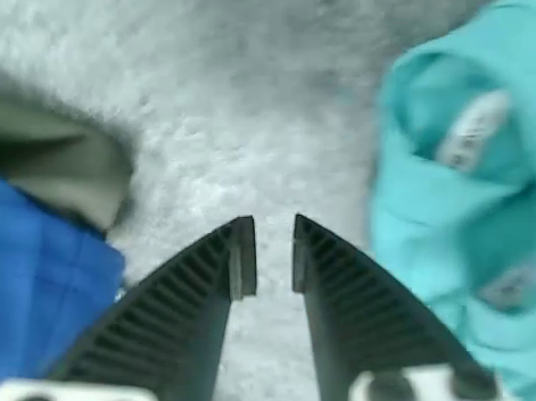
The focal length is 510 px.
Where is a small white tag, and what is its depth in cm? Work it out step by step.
Location: (483, 116)
Opposite edges: (457, 117), (490, 138)
Apparent span = sqrt((490 - 457)^2 + (138 - 117)^2) = 39 px
Actual span: about 1.1 cm
Depth = focal length * actual span / apparent span = 510 * 1.1 / 39 = 14.4 cm
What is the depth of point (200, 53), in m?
0.153
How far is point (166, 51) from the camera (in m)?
0.153
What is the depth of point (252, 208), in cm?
16.8
